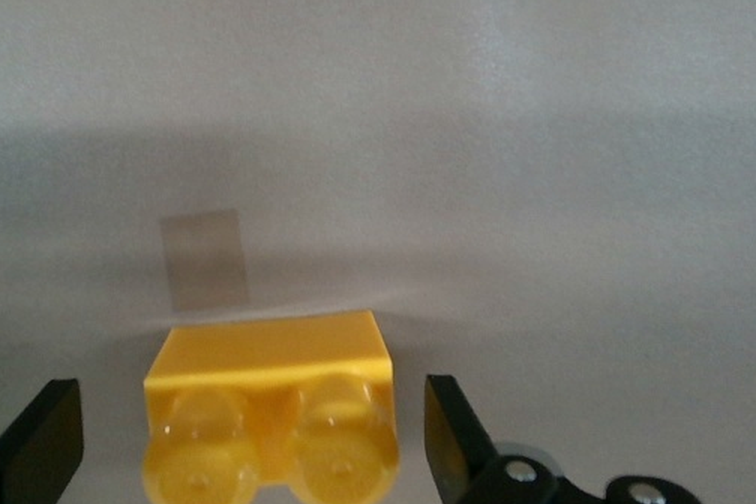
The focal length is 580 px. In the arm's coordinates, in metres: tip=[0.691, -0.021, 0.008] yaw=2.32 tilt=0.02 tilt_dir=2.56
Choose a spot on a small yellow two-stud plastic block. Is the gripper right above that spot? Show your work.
Small yellow two-stud plastic block: pixel (275, 423)
Spot straight below the gripper: (256, 388)
Gap right in the image ≈ 0.005 m
Gap up in the image ≈ 0.001 m
Image right, in the arm's axes = (cos(yaw), sin(yaw)) = (cos(2.32), sin(2.32)) = (-0.681, 0.732)
Image up, in the arm's axes = (-sin(yaw), cos(yaw)) = (-0.732, -0.681)
Move = gap right · image right + gap up · image up = 0.005 · (-0.681, 0.732) + 0.001 · (-0.732, -0.681) = (-0.004, 0.003) m
Target = tip + move = (0.691, -0.021) + (-0.004, 0.003) = (0.687, -0.018) m
Distance to move = √((-0.004)² + 0.003²) = 0.005 m
Lined up (within 0.02 m)? 0.005 < 0.02, so yes
